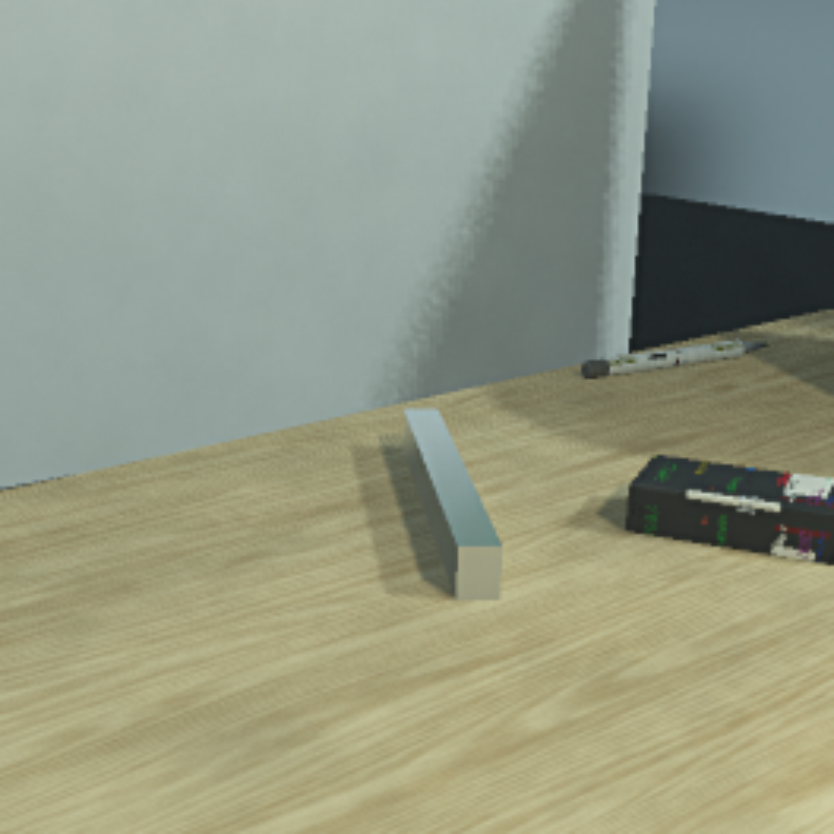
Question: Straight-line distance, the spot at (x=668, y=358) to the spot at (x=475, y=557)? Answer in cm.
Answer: 29 centimetres.

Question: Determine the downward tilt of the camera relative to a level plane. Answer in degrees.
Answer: 17°.

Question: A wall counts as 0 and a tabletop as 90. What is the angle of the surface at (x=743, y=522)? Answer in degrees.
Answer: 0°.

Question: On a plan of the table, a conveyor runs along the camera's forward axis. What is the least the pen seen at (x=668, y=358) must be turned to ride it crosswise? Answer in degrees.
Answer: 29°.

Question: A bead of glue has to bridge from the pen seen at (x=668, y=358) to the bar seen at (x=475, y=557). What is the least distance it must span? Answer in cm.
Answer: 13 centimetres.

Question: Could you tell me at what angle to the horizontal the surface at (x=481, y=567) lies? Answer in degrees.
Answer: 90°.

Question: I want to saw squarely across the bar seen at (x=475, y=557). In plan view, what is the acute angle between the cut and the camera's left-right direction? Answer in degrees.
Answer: 7°.

